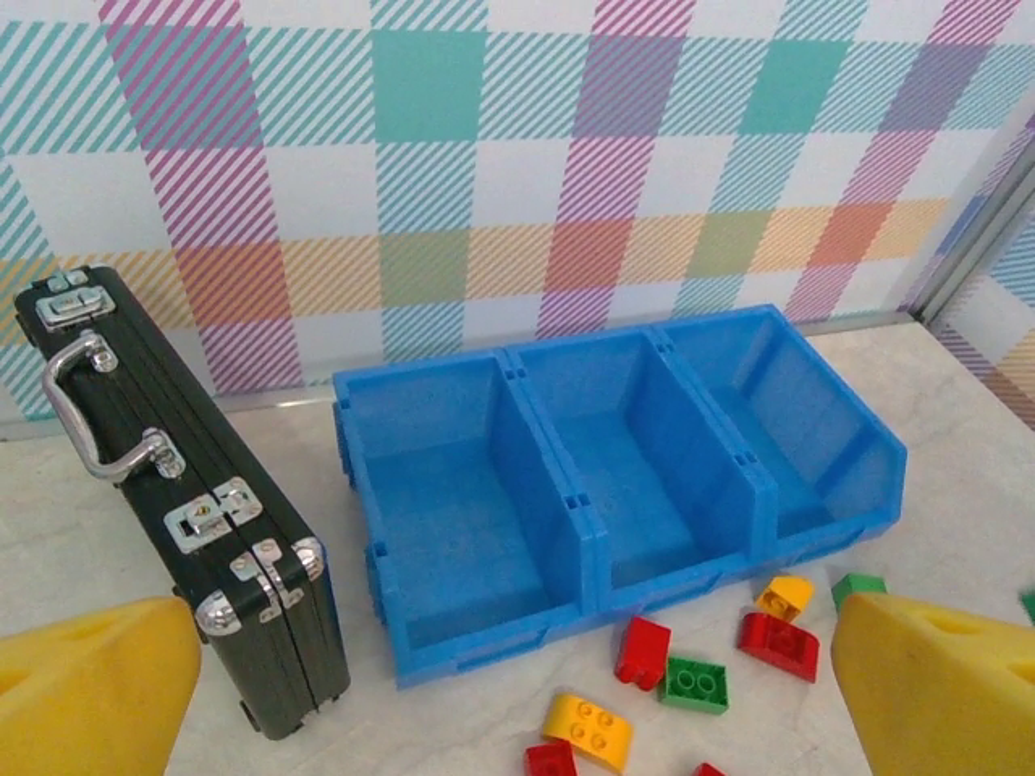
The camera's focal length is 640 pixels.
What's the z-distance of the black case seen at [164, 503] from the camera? I'd estimate 31.9 centimetres.
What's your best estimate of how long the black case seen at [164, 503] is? Estimated 33.7 centimetres.
